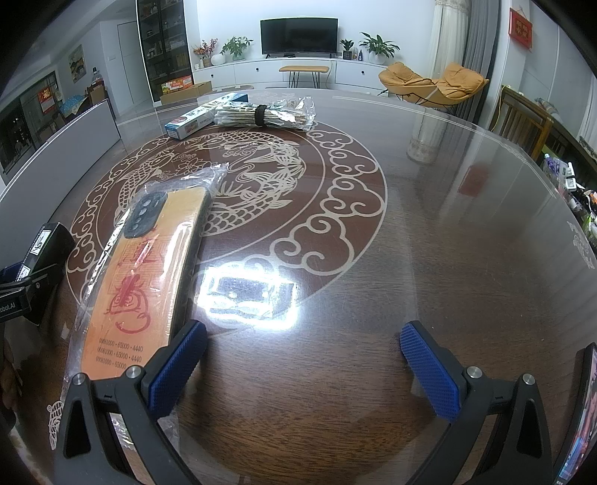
**Question:** What's the z-distance of the surface at (197,135) from the camera?
**Answer:** 26.8 centimeters

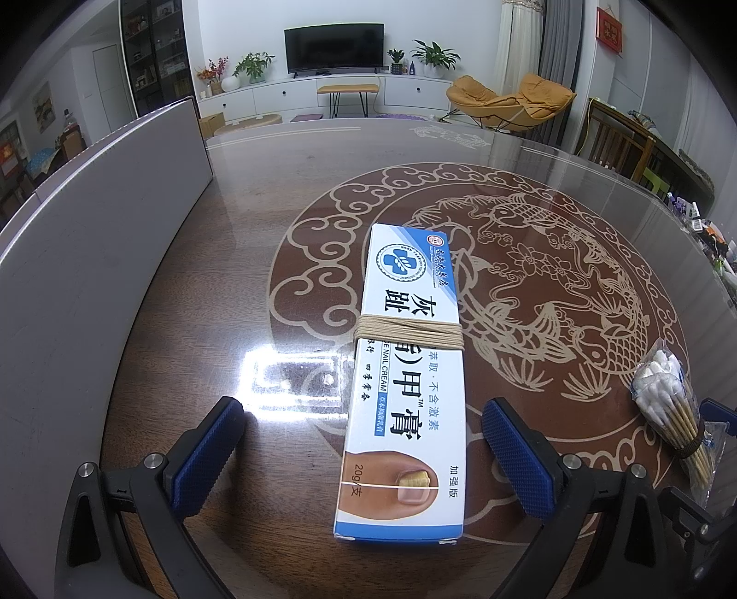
**Question:** What's the z-distance of the surface at (446,381) from the camera?
**Answer:** 9.4 centimeters

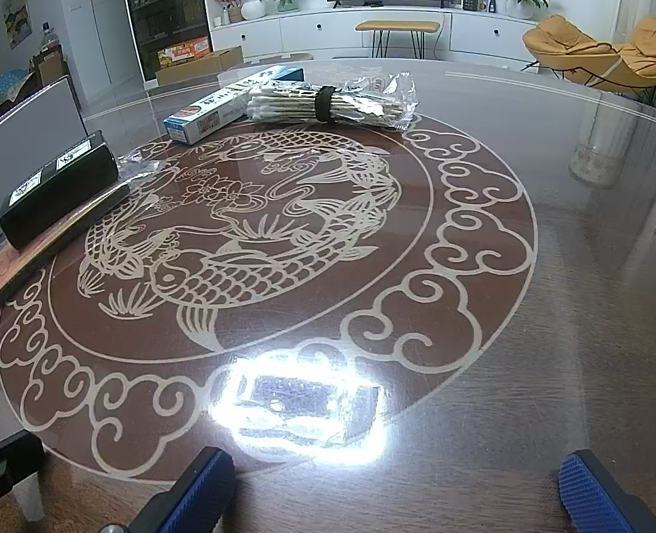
**Question:** What's the z-distance of the surface at (372,406) from the camera?
**Answer:** 12.3 centimeters

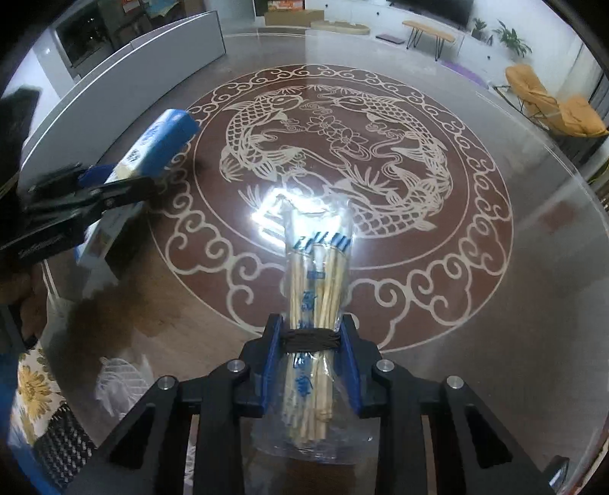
**Question:** What's the z-distance of the surface at (447,411) from the camera?
**Answer:** 5.4 centimeters

